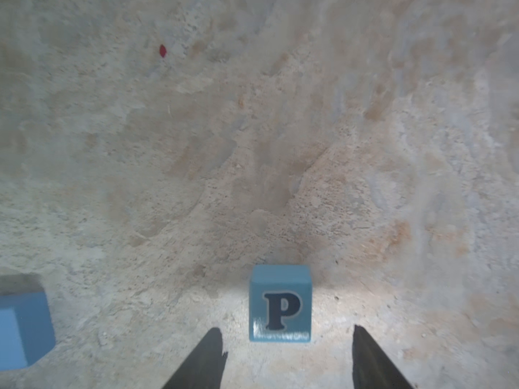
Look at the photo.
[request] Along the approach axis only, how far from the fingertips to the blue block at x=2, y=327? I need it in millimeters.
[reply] about 9 mm
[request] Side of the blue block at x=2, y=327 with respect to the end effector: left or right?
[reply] left
